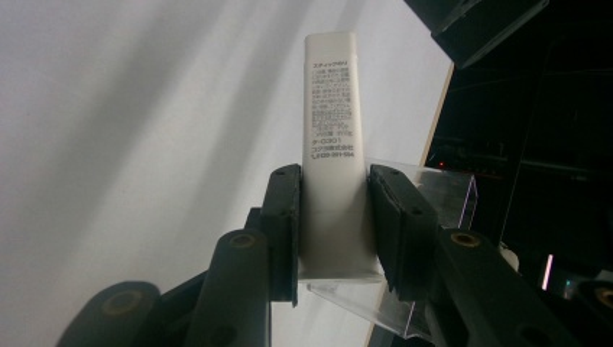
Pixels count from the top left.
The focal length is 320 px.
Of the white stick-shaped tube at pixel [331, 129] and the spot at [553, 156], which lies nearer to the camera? The white stick-shaped tube at pixel [331, 129] is closest.
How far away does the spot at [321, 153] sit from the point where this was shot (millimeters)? Depth: 96 mm.
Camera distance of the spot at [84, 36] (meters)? I'd estimate 0.110 m.
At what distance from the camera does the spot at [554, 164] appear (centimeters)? Somewhere near 237.6 cm.
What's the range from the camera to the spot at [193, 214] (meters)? Roughly 0.161 m from the viewpoint.
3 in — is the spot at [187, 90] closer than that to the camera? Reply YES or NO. NO
